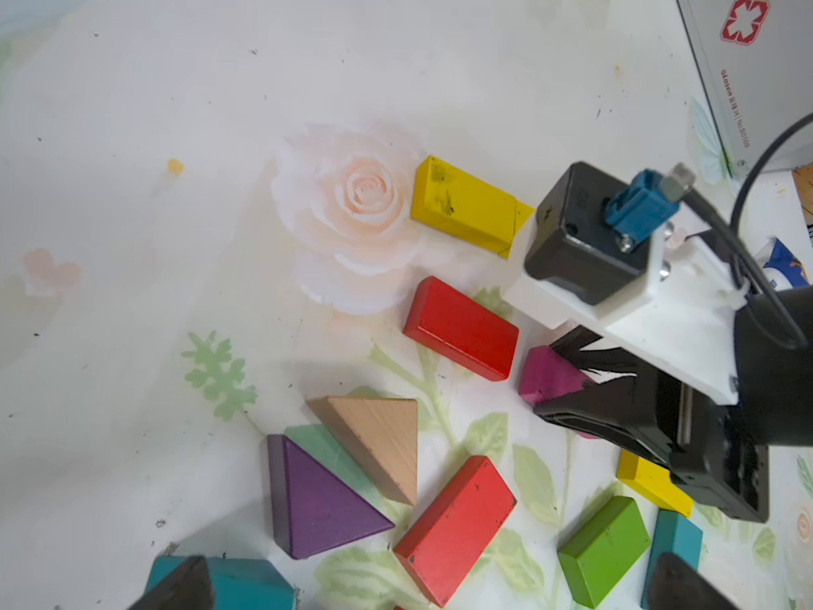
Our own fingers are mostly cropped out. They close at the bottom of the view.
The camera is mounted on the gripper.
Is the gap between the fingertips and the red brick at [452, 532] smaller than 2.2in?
No.
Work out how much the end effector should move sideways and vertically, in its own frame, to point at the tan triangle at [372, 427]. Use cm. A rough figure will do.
Left 3cm, down 3cm.
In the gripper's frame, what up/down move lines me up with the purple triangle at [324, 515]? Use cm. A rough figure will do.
Down 4cm.
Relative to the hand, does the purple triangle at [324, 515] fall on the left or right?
Left.
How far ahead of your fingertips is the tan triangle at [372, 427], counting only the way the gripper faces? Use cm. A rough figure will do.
8cm.
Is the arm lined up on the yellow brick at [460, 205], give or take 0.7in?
No.
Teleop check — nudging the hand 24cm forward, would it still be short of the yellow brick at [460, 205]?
No.
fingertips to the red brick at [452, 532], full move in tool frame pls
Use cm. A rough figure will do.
Right 1cm, down 8cm, forward 8cm.
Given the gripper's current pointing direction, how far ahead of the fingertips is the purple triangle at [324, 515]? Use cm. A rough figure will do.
6cm.
